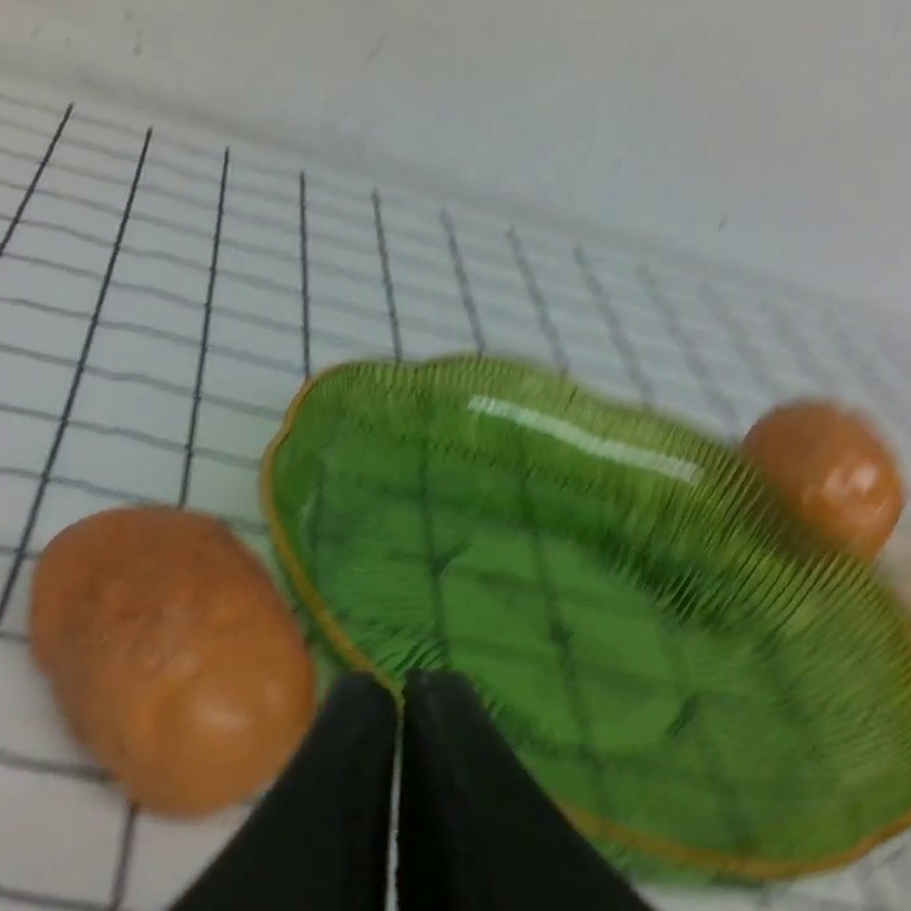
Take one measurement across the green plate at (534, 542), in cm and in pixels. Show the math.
True span: about 24.4 cm
Edge pixels: (308, 384), (904, 827)
Apparent span = sqrt((904 - 308)^2 + (827 - 384)^2) = 743 px
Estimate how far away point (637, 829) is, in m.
0.351
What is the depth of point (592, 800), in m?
0.356
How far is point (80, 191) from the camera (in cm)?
59.9
